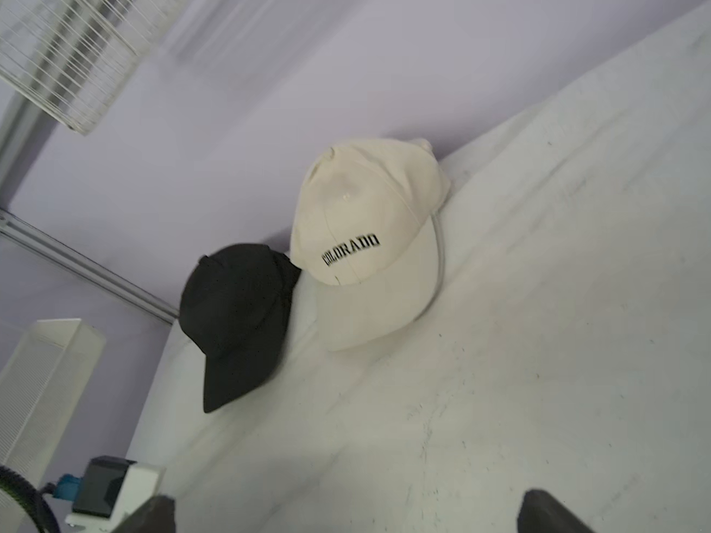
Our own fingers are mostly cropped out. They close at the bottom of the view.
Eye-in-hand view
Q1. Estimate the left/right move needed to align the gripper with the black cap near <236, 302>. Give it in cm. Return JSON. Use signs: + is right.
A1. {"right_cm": -15.4}

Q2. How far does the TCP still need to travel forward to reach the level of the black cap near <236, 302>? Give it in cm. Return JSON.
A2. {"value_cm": 39.5}

